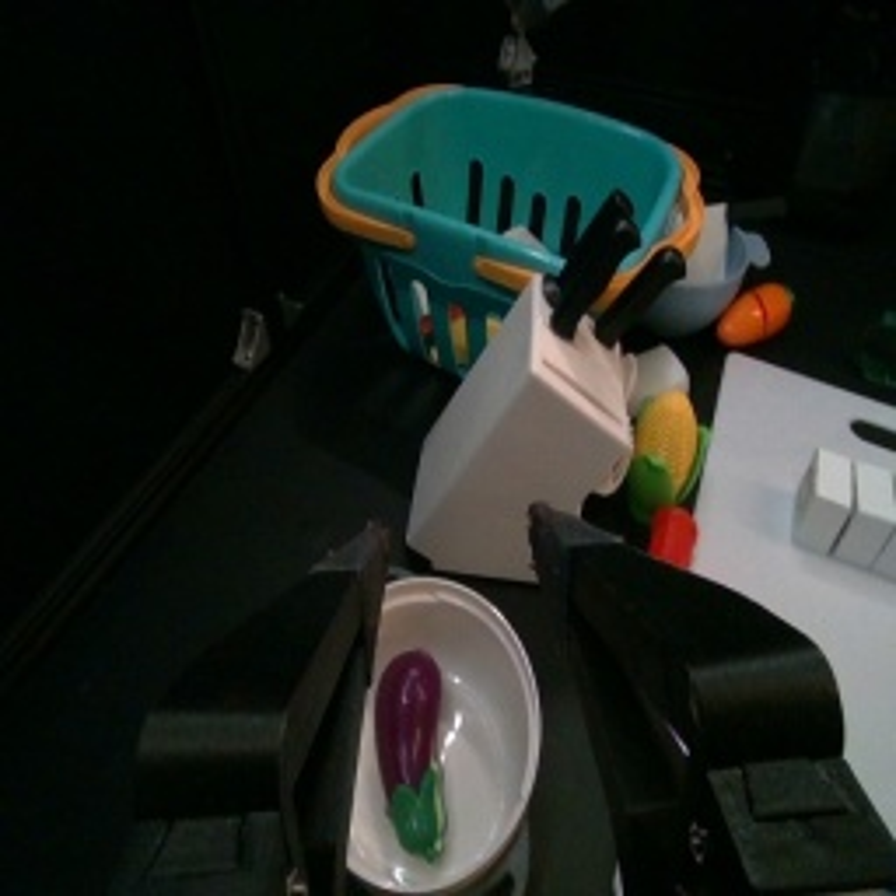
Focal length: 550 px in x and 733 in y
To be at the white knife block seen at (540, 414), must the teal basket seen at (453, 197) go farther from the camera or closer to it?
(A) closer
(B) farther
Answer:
(A) closer
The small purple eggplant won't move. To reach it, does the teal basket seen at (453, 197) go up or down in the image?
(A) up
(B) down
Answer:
(B) down
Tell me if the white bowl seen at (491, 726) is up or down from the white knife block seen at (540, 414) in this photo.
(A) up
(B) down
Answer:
(B) down
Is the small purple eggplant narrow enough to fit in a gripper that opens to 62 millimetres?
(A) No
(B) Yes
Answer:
(B) Yes
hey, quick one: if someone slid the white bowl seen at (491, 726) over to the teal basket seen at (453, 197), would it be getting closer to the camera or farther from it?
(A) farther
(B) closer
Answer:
(A) farther
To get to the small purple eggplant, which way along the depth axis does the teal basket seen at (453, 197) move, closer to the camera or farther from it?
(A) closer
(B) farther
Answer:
(A) closer
